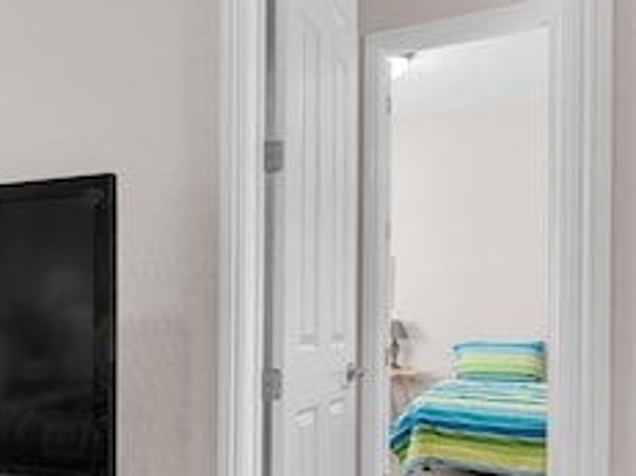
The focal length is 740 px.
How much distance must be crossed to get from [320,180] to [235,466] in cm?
93

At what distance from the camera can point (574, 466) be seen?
161 cm

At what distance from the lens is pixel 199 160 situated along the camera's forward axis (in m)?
1.97

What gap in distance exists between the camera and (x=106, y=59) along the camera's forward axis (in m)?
2.08

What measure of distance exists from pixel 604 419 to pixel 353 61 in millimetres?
1599

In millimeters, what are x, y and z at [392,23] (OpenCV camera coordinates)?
(278, -936, 3578)

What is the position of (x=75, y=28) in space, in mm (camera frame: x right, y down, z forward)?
(-714, -611, 2119)

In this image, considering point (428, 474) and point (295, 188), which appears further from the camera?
point (428, 474)

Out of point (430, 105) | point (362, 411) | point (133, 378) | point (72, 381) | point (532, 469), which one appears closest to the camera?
point (72, 381)

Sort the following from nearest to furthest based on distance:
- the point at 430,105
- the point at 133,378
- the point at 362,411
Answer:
the point at 133,378 → the point at 362,411 → the point at 430,105

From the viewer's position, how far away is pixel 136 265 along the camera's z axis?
2017 millimetres

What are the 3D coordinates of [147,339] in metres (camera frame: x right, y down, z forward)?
(-0.48, 0.28, 1.99)

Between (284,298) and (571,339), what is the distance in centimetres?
70

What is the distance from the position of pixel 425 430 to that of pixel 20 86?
3.60 metres

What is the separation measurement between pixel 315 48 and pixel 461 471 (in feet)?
12.2

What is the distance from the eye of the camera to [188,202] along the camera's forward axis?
77.7 inches

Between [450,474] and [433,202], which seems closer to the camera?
[450,474]

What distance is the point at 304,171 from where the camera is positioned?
2.19 metres

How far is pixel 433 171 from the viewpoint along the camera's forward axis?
7.14m

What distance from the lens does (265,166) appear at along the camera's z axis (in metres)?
2.03

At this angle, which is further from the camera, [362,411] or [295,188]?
[362,411]

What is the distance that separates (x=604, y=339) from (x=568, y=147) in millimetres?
392

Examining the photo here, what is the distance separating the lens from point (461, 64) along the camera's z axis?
5.75m
